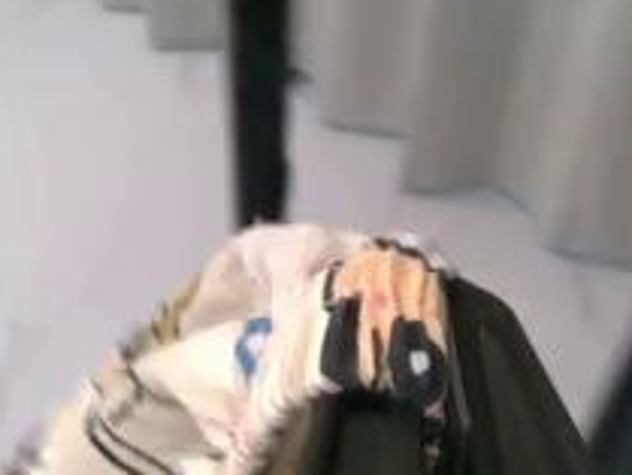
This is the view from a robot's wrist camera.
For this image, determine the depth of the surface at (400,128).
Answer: 5.0 feet
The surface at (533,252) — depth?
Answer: 4.5 feet
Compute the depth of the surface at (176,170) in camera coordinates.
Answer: 4.9 feet
